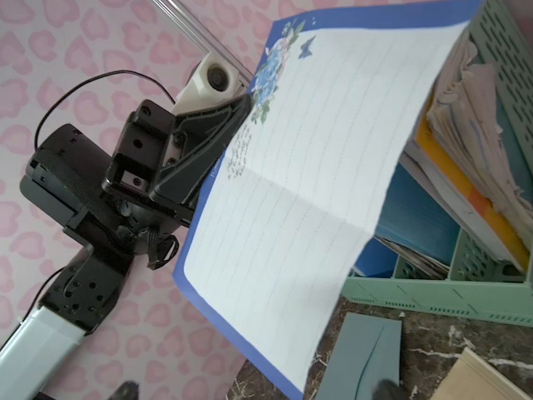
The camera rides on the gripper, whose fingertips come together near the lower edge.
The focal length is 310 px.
Query: Please tell me if, in the camera image, the end effector must shift up or down to be aimed at the blue-bordered letter paper at <318, 182>.
Result: up
Query: how far sideways is the blue-bordered letter paper at <318, 182> from the tool tip
Result: right by 2.8 cm
Query: From the tips of the fingers, how far forward along the approach axis is the blue-bordered letter paper at <318, 182>?
Result: 7.3 cm
